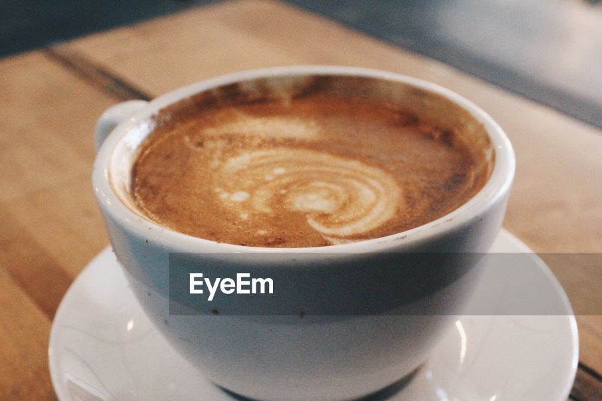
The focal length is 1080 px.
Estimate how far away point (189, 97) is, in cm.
34.4
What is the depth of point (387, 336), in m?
0.277
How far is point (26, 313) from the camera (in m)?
0.346
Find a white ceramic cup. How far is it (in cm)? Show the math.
Position in the image: (311, 332)
Opposite edges: (110, 237), (464, 298)
Size in pixels = √((464 - 110)² + (298 - 237)²) = 359 px
Actual size ≈ 9.2 cm
Depth = focal length · actual size / size in pixels = 1080 · 9.2 / 359 = 27.7 cm
